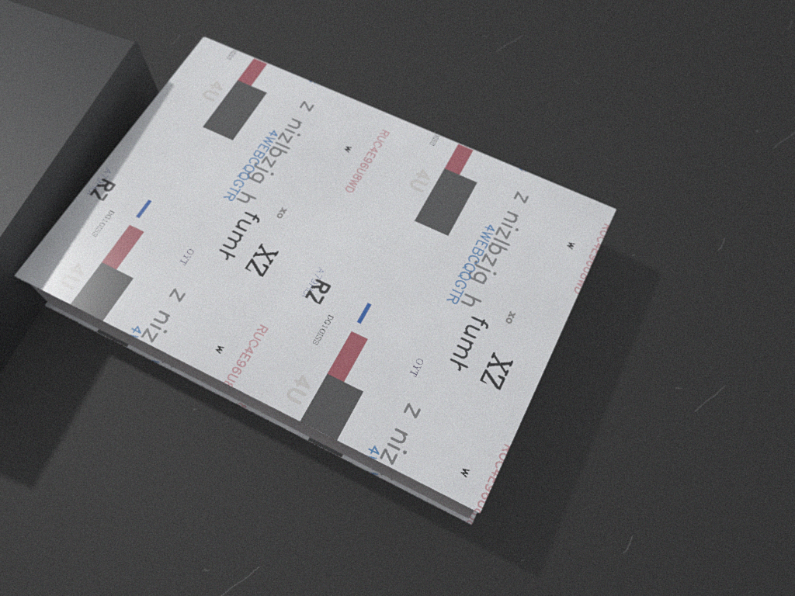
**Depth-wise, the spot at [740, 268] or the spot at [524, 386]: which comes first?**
the spot at [524, 386]

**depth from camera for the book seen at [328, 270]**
32.5 cm

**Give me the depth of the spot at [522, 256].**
32.8 cm

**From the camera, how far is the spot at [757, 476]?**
32.3 cm

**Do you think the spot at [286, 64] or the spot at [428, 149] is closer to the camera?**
the spot at [428, 149]

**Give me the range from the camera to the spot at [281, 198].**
33.9 cm

